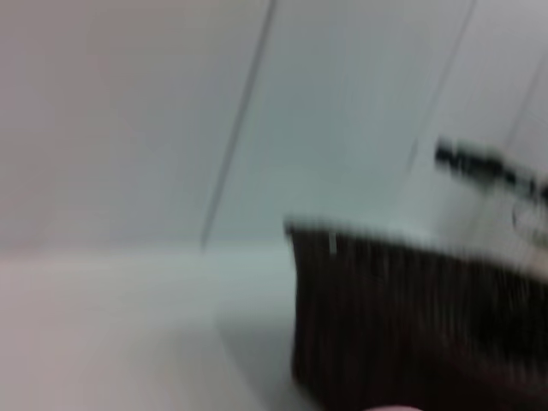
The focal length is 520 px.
Q1. Quick sanity check: point 455,111 more than 2 meters out from the camera?
A: Yes
B: No
A1. B

Q2. What depth would a depth sensor at the camera report for point 291,193?
A: 0.618 meters
B: 0.069 meters
C: 0.297 meters
D: 0.143 meters
A2. A

Q3. What's the camera-distance offset of point 286,158 beyond point 339,309?
A: 0.230 meters
B: 0.455 meters
C: 0.324 meters
D: 0.164 meters
A3. A

